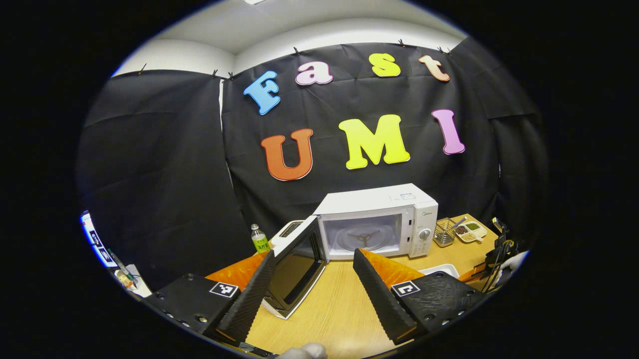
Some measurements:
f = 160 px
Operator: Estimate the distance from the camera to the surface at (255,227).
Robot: 21.8in from the camera.
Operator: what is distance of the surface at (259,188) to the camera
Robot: It's roughly 33.8in from the lens.
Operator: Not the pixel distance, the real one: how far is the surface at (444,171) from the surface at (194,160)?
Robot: Somewhere around 53.7in.
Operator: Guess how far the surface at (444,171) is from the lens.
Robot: About 26.1in from the camera.
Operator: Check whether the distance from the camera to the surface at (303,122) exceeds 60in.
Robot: No.
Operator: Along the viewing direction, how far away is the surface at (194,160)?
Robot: 26.7in.
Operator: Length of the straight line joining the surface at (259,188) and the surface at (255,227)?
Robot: It comes to 13.9in.
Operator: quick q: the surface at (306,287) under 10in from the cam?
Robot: No.
